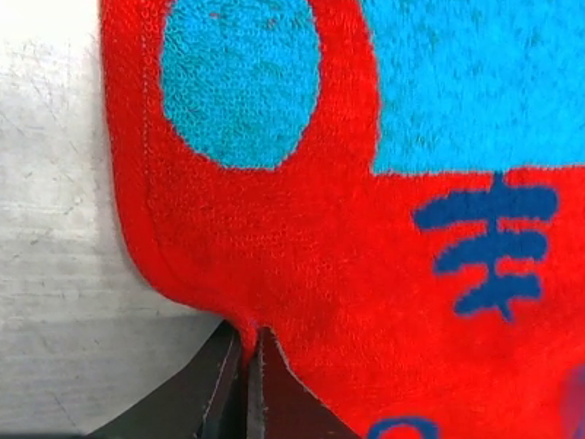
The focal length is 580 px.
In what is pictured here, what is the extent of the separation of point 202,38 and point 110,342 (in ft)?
0.239

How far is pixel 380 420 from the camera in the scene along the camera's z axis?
0.171m

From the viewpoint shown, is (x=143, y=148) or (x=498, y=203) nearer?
(x=143, y=148)

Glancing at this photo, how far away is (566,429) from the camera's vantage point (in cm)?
21.1

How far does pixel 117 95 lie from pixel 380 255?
0.083m

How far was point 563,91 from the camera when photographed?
0.186 metres

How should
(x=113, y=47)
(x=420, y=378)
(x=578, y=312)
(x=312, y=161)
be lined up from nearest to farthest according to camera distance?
1. (x=113, y=47)
2. (x=312, y=161)
3. (x=420, y=378)
4. (x=578, y=312)

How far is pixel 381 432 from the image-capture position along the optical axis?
0.563 feet

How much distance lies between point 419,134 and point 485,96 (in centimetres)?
2.5

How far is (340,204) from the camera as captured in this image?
0.155 meters

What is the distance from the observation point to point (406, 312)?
170mm

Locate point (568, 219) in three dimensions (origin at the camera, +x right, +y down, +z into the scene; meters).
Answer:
(0.092, 0.000, 0.195)

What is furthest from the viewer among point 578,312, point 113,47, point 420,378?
point 578,312

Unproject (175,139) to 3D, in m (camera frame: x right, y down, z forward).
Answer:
(-0.027, -0.018, 0.132)

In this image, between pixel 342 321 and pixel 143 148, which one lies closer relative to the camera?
pixel 143 148

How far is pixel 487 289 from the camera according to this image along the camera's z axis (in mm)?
184

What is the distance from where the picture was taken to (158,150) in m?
0.130

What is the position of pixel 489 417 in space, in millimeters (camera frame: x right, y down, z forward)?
(67, 67, 192)

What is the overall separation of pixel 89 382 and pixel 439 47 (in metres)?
0.126

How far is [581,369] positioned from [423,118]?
11.8 cm

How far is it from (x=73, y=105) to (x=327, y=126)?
0.062m

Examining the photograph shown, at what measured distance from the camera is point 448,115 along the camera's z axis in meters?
0.167

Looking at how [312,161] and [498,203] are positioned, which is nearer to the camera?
[312,161]
